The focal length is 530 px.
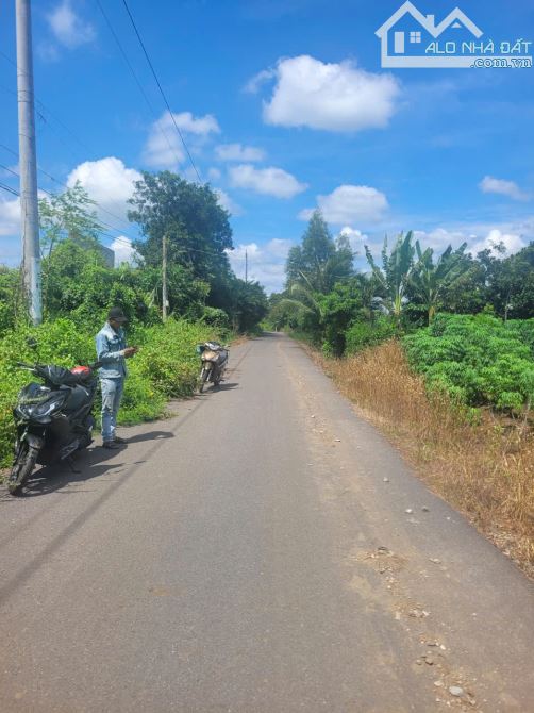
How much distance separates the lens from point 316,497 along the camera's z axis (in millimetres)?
5301

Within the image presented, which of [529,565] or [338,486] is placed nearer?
[529,565]

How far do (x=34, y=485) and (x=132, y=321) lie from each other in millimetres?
12356

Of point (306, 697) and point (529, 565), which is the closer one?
point (306, 697)

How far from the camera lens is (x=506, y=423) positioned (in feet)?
35.0

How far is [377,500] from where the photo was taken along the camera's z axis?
5227 millimetres

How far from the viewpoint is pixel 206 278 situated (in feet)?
129

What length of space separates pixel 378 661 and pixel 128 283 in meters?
18.6

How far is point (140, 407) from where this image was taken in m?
9.28

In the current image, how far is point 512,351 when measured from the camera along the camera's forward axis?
451 inches

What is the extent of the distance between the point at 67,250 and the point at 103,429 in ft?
42.0

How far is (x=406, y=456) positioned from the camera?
714cm

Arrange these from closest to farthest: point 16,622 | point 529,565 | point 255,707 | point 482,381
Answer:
point 255,707, point 16,622, point 529,565, point 482,381

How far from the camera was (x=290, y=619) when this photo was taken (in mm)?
3084

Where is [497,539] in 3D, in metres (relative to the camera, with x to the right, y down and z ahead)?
(1.88, 1.49, 4.37)

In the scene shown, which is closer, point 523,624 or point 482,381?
point 523,624

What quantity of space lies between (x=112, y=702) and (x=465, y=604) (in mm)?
2107

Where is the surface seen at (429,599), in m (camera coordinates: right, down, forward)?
(1.02, 1.52, 3.35)

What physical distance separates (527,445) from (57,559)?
634cm

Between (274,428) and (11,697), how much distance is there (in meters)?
6.48

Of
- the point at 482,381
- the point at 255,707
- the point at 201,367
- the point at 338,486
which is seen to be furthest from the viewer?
the point at 201,367

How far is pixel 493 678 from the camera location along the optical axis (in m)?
2.61

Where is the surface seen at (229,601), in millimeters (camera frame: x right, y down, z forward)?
(-230, 1495, 3260)
